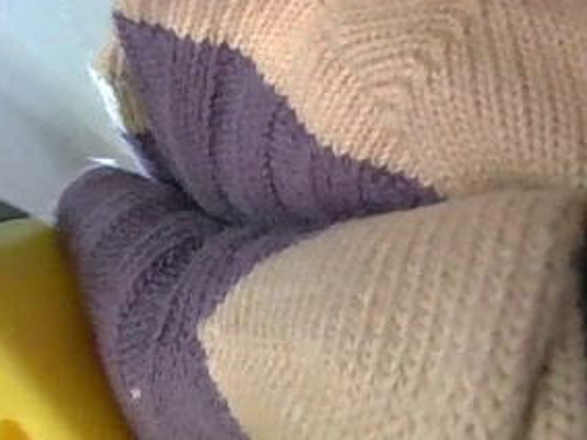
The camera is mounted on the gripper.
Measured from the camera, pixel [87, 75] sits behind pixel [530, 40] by 83 millimeters.
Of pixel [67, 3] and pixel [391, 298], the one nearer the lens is pixel [391, 298].
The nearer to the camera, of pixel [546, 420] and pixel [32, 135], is pixel [546, 420].
